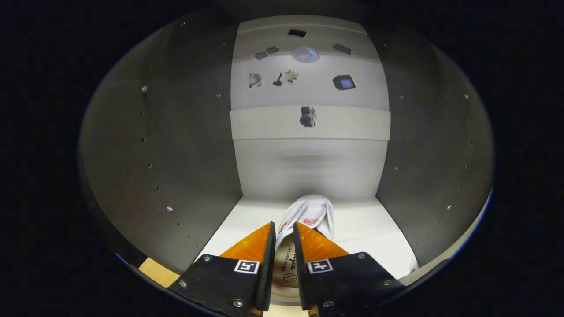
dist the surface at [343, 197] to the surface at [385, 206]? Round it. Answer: Approximately 11 centimetres.
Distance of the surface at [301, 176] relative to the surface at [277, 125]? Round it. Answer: Approximately 13 centimetres.
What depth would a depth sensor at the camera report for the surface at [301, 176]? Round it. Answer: Approximately 31 centimetres.
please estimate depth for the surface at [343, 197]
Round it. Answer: Approximately 32 centimetres.
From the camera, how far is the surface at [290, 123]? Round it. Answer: Approximately 28 centimetres.
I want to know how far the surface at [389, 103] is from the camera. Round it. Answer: Approximately 22 centimetres.
